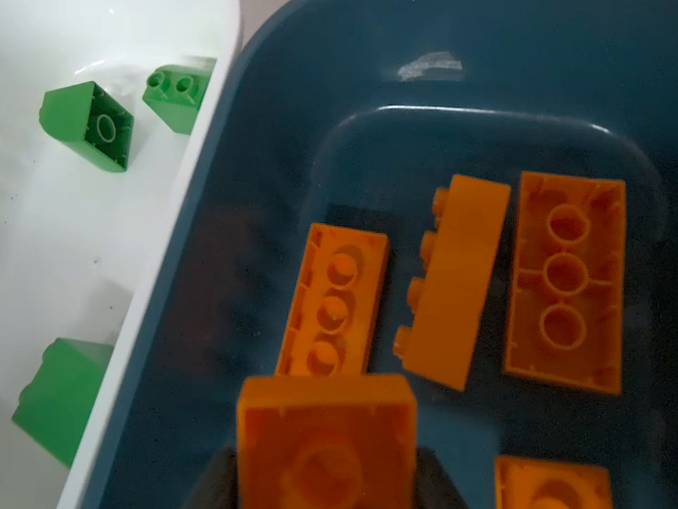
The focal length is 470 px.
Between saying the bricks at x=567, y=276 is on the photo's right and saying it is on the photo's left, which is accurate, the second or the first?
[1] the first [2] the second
[1] the first
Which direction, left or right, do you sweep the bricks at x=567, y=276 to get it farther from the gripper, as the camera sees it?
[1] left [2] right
[2] right
